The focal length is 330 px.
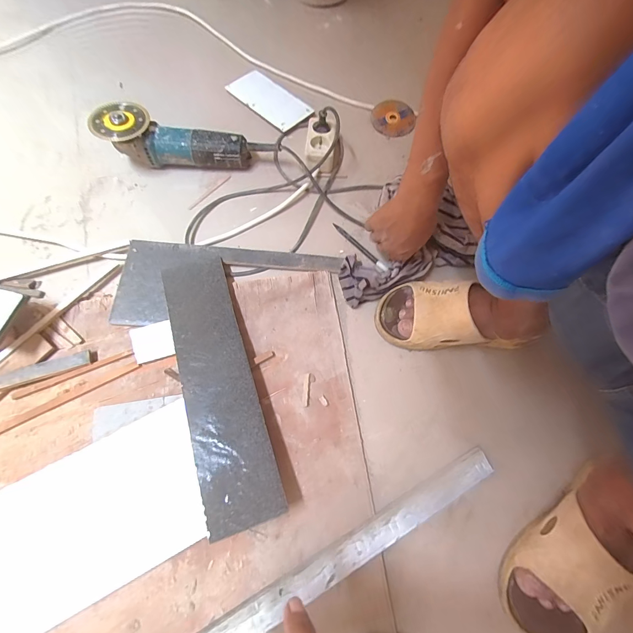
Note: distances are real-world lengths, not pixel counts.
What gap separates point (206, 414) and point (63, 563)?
231 millimetres

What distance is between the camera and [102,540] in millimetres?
401

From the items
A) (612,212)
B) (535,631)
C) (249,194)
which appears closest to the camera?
(612,212)

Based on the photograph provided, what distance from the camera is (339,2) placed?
2.836 feet

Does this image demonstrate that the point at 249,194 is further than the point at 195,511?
Yes

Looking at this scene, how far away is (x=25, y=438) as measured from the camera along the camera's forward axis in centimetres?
44.3

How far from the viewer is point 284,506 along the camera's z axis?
39.4 cm

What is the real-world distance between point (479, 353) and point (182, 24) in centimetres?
105.7

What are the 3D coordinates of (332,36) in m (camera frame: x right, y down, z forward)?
(0.046, -0.786, 0.917)

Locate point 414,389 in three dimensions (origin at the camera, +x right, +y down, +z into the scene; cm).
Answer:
(15.2, 11.2, 50.5)

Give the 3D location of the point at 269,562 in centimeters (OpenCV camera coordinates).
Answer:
(-5.9, 30.8, 41.0)

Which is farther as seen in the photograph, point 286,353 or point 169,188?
point 169,188

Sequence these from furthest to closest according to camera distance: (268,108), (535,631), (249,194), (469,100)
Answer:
(268,108)
(249,194)
(535,631)
(469,100)

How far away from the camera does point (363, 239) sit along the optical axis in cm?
60.5

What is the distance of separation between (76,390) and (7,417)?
0.10 m

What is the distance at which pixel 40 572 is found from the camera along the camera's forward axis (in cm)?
38.7

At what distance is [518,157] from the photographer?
0.22m

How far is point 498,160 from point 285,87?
27.07 inches

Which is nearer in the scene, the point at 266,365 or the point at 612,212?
the point at 612,212

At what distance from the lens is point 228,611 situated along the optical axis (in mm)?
390

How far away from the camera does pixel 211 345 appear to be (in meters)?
0.48

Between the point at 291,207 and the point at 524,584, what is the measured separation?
0.65 m

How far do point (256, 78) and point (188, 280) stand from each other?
545 millimetres
